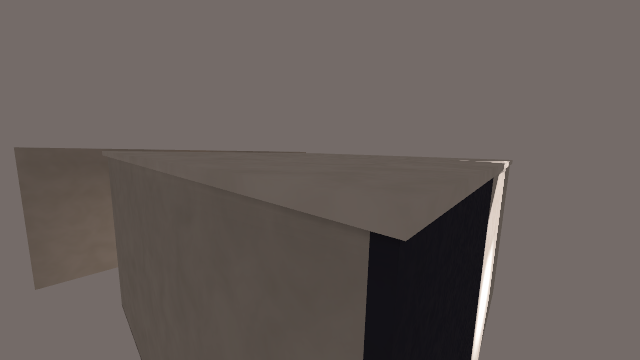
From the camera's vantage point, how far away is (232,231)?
38.06 inches

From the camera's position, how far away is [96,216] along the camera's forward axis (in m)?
4.846

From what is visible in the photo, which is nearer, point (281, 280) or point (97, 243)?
point (281, 280)

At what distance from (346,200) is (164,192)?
1625mm

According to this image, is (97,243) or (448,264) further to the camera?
(97,243)

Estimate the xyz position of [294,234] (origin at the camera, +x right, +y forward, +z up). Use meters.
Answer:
(-0.078, 0.695, -0.167)

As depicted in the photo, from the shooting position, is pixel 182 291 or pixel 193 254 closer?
pixel 193 254

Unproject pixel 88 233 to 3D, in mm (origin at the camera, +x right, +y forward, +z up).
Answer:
(-4897, 4782, -1132)

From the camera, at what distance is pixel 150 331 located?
240.4 cm

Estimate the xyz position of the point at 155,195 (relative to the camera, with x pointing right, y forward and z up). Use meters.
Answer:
(-1.308, 1.797, -0.123)

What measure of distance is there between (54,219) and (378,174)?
649.5cm

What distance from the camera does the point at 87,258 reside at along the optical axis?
4810mm

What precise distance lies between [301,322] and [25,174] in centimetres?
629.5

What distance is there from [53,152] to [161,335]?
469.8cm

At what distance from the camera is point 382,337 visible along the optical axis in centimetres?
51.6

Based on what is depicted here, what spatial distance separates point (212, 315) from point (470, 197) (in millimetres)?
1455

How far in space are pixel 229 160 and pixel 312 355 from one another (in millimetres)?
1382

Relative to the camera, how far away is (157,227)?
6.027ft

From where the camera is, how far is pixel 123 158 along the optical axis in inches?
93.17

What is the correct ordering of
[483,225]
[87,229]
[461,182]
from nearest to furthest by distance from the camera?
[461,182] → [483,225] → [87,229]

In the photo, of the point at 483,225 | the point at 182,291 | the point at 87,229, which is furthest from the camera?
the point at 87,229

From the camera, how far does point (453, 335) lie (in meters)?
1.165

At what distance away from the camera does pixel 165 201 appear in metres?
1.619
